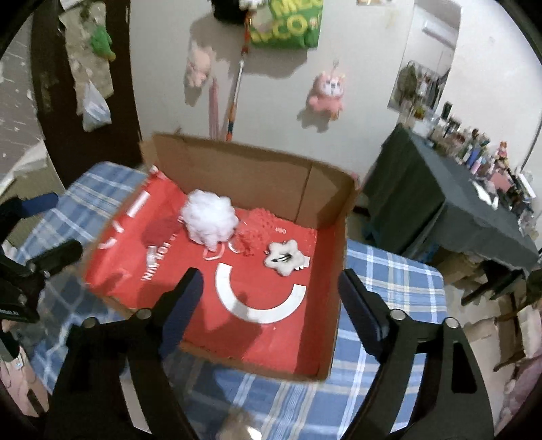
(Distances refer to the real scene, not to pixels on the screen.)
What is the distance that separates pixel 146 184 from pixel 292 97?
3.235ft

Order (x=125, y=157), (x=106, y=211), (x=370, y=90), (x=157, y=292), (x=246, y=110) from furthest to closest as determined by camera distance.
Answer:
(x=125, y=157)
(x=246, y=110)
(x=370, y=90)
(x=106, y=211)
(x=157, y=292)

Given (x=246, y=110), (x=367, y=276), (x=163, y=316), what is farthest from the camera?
(x=246, y=110)

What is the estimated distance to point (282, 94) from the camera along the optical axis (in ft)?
3.394

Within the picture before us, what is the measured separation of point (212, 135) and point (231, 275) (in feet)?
4.083

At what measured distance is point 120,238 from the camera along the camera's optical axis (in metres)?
0.288

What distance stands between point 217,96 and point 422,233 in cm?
128.8

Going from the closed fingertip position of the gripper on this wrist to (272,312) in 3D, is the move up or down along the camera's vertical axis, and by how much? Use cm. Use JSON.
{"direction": "down", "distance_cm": 10.0}

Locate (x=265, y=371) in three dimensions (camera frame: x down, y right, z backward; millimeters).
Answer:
(185, -4, -198)

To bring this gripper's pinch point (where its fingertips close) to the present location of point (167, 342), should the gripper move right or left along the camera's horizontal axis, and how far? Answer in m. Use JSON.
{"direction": "left", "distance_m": 0.040}

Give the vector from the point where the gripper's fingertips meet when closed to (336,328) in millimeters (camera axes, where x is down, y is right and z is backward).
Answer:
(88, 73, -69)

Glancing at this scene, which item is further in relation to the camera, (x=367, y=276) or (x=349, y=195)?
(x=367, y=276)

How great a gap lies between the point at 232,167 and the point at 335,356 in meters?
0.330

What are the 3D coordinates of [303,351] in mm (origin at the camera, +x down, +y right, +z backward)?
(180, 45, -234)

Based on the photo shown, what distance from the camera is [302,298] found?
11.55 inches

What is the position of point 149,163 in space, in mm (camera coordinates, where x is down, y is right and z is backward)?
(-96, -221, -333)

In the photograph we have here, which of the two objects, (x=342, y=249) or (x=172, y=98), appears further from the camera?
(x=172, y=98)

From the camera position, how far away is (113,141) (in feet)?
3.868

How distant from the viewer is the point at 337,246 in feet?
0.988

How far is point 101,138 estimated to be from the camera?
3.401 ft

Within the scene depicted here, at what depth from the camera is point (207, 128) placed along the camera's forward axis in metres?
1.312

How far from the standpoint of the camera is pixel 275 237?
364 millimetres

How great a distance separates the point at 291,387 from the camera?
0.202 meters

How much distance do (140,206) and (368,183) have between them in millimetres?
1285

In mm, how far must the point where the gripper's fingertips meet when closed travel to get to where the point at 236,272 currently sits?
195

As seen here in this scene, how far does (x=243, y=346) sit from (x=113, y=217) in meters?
0.279

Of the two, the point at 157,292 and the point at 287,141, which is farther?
the point at 287,141
